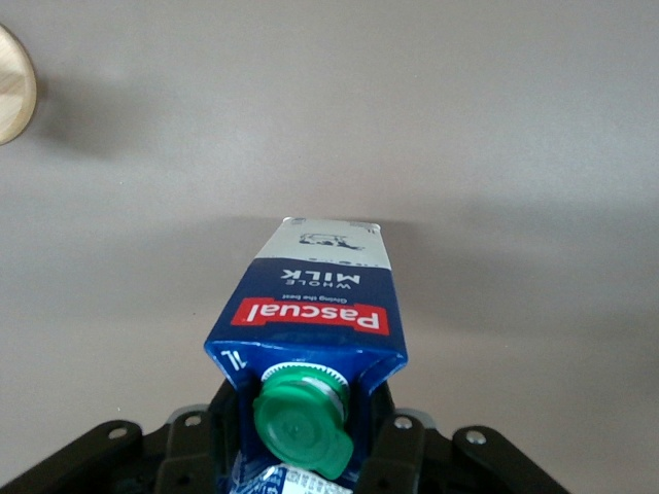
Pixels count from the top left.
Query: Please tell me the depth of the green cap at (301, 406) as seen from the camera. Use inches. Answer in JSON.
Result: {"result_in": 4.8}
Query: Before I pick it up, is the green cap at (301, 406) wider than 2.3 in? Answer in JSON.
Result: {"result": false}
